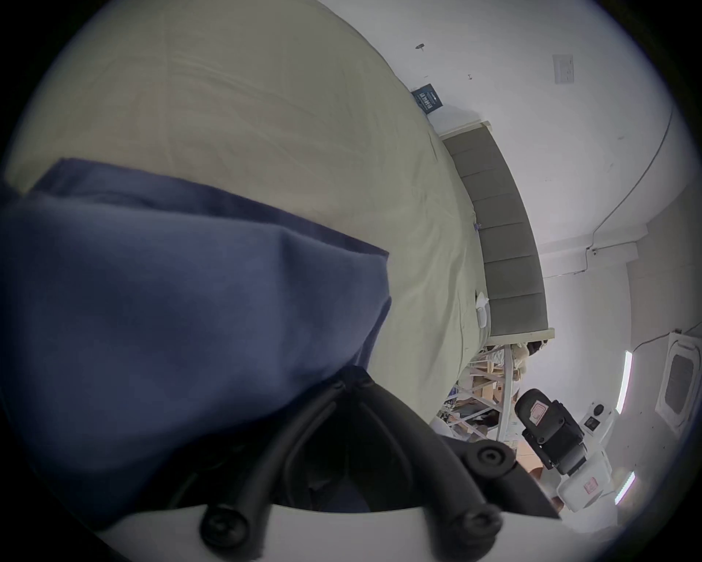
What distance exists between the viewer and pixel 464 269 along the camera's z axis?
0.506 meters

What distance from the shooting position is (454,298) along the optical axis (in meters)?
0.365

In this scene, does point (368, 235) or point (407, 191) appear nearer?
point (368, 235)

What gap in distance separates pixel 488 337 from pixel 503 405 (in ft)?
1.024

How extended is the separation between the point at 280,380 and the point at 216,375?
27mm

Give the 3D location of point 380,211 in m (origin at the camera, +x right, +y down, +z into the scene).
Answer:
(0.026, -0.065, 0.182)

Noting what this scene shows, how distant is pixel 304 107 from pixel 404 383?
25.6 centimetres

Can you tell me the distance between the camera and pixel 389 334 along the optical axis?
17.1 centimetres

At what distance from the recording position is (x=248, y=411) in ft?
0.217

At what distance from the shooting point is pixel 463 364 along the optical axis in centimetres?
40.9

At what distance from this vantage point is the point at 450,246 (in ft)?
1.319

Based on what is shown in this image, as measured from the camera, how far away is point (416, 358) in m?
0.211

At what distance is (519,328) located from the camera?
68.2cm

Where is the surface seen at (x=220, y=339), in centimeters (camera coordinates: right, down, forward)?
(-4.8, 2.1, 6.4)

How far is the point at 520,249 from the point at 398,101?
30.12 inches

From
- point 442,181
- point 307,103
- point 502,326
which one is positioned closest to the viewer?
point 307,103

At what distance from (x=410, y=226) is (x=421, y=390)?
0.197 m

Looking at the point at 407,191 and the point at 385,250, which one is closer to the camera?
the point at 385,250

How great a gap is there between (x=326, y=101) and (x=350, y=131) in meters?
0.036

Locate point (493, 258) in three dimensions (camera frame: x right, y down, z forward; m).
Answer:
(0.620, -0.105, 0.769)

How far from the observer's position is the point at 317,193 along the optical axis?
0.120m

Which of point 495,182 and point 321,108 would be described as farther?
point 495,182

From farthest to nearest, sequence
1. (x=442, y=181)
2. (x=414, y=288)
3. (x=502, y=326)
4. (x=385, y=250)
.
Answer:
(x=502, y=326), (x=442, y=181), (x=414, y=288), (x=385, y=250)
